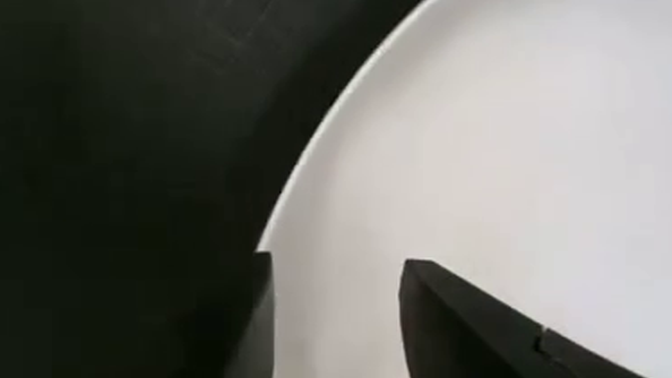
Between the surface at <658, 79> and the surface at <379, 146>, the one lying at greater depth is the surface at <658, 79>.
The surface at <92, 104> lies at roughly 14.8 centimeters from the camera.
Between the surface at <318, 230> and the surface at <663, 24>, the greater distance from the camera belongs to the surface at <663, 24>.
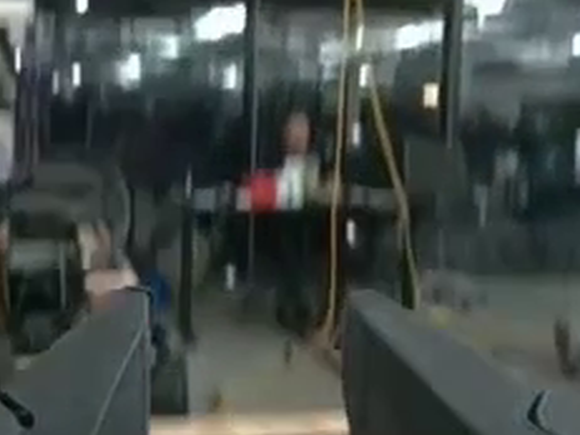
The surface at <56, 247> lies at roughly 67.1 centimeters from the camera.
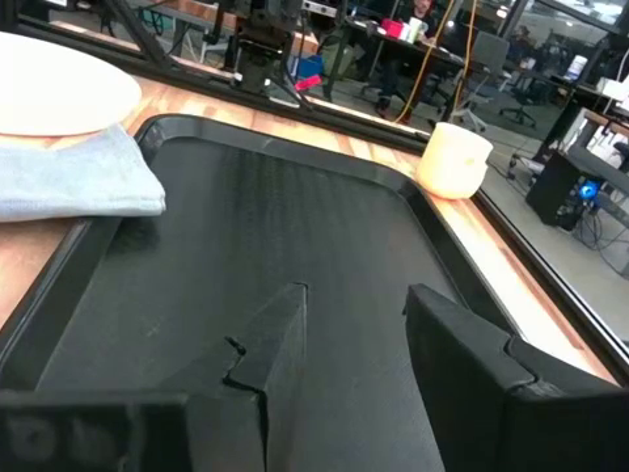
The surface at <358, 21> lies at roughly 351.9 centimeters from the camera.
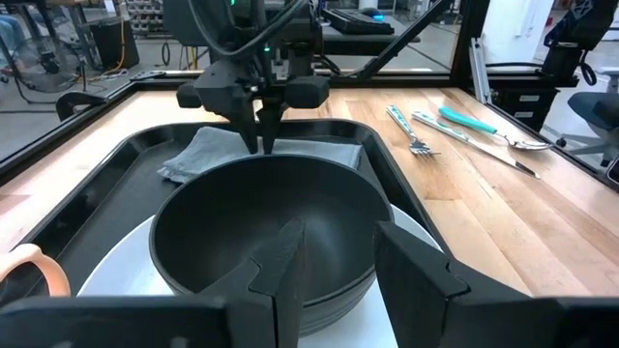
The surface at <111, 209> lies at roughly 34.2 centimeters from the camera.
